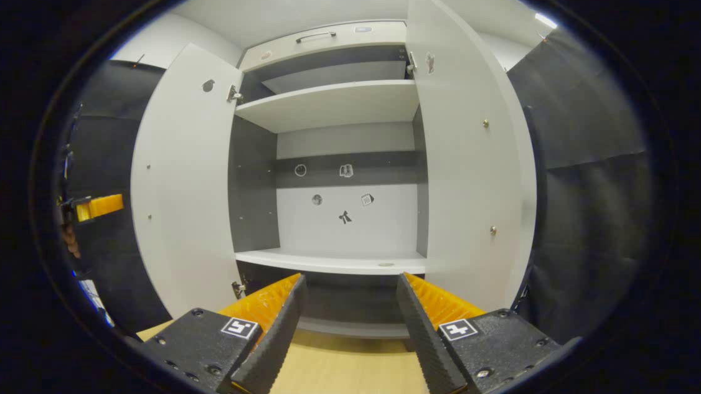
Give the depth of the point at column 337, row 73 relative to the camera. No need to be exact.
Roughly 0.52 m.

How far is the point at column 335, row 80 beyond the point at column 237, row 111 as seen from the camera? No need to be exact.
Looks like 0.11 m.

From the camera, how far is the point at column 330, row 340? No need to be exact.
Depth: 0.47 m.

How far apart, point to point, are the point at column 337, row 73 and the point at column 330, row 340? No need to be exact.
My estimate is 0.96 m.

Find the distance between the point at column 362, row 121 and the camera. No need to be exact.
Roughly 0.61 m from the viewpoint.

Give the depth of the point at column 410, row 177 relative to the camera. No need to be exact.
I'd say 0.61 m.

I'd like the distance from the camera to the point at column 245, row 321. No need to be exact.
Estimated at 0.07 m.

